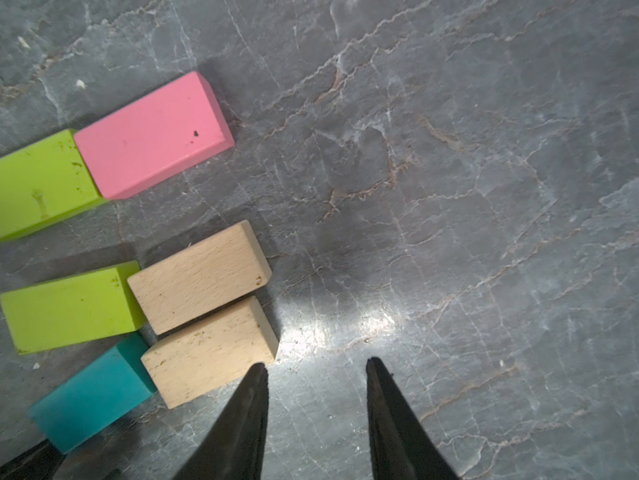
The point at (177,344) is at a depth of 5 inches.
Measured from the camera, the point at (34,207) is 5 inches away.
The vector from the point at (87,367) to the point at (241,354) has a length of 3 inches.
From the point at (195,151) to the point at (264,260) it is 2 inches.
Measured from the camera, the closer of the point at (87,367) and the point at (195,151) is the point at (195,151).
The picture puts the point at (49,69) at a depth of 5 inches.
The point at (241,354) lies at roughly 5 inches from the camera.
